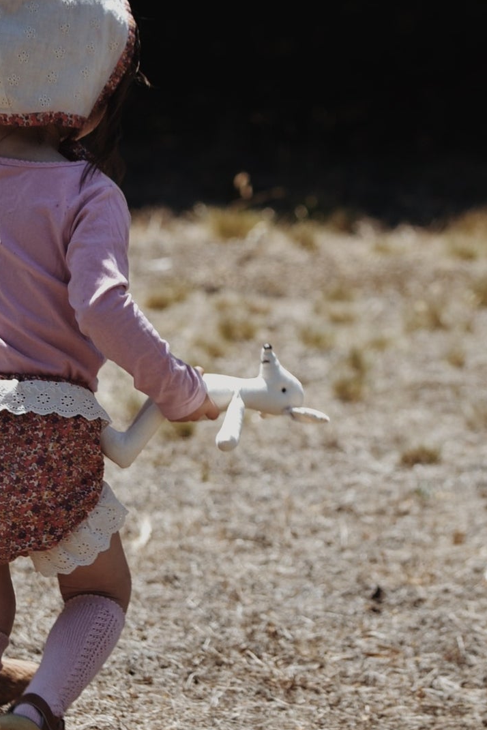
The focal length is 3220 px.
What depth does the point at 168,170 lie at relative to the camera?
56.8ft

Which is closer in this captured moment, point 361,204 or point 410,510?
point 410,510

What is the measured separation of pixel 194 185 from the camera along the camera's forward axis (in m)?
16.6

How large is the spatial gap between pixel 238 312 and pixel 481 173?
223 inches

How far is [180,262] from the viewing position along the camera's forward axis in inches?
530

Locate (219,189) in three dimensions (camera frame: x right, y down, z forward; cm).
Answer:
(-12, -89, 1642)

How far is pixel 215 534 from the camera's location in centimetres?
808

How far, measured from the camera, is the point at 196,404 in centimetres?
472

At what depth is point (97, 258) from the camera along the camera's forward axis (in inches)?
179

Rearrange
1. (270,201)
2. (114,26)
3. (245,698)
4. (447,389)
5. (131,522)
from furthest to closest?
(270,201), (447,389), (131,522), (245,698), (114,26)

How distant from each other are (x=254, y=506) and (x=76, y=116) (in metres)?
3.87

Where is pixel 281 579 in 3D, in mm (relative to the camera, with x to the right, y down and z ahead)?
(88, 500, 7525)

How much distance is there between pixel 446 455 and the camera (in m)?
9.50

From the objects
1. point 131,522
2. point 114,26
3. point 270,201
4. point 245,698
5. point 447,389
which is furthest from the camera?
point 270,201

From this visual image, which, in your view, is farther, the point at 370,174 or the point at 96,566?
the point at 370,174

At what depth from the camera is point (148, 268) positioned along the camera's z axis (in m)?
13.3

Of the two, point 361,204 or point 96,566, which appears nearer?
point 96,566

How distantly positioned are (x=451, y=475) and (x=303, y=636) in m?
2.35

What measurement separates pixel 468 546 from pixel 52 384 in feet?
11.5

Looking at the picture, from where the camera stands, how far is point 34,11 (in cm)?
461

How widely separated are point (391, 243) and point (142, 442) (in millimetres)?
9695

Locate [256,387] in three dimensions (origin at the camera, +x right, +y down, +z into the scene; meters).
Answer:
(0.02, 0.03, 4.90)

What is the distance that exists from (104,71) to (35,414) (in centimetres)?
52
